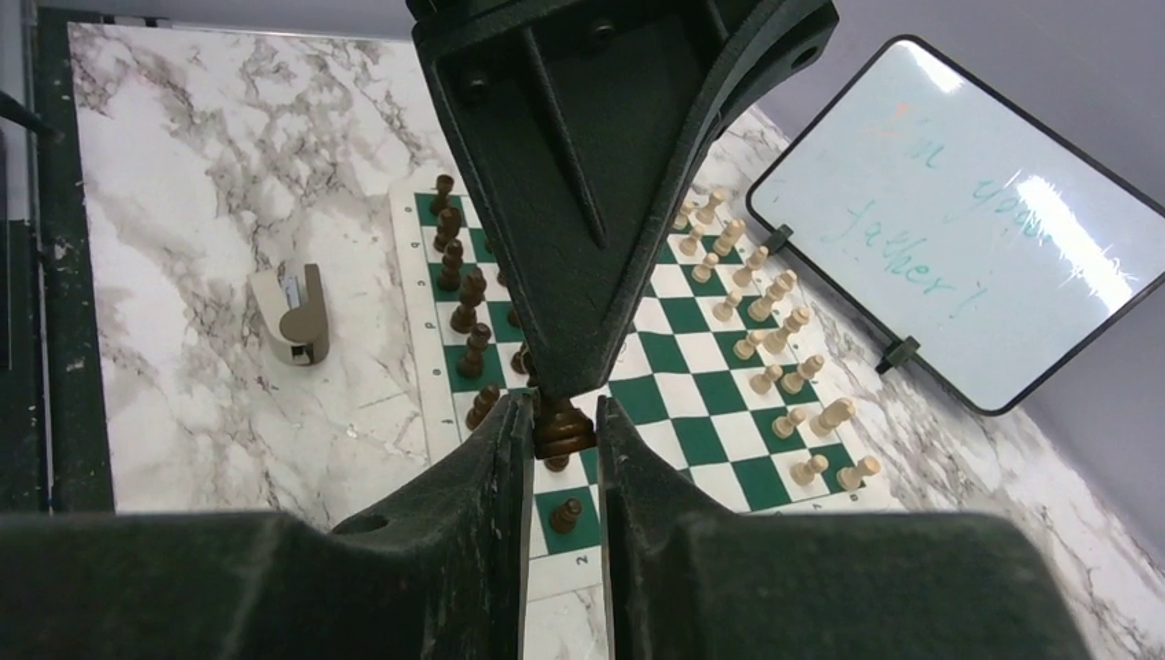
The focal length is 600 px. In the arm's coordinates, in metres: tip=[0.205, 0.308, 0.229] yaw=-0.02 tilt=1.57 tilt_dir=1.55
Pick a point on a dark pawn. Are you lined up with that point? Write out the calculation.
Dark pawn: at (455, 253)
Where the gripper would land if it went straight down: (564, 409)
Error right in the image ≈ -0.029 m
Error up in the image ≈ 0.223 m
Image right, in the arm's axes = (cos(yaw), sin(yaw)) = (cos(-0.02), sin(-0.02)) = (1.000, -0.020)
Image up, in the arm's axes = (-sin(yaw), cos(yaw)) = (0.020, 1.000)
Move = error right × image right + error up × image up = -0.029 × (1.000, -0.020) + 0.223 × (0.020, 1.000) = (-0.025, 0.224) m
New position = tip + move = (0.205, 0.308) + (-0.025, 0.224) = (0.180, 0.532) m
Distance to move = √((-0.025)² + 0.224²) = 0.225 m
Lined up (within 0.02 m)? 0.225 ≥ 0.02, so no
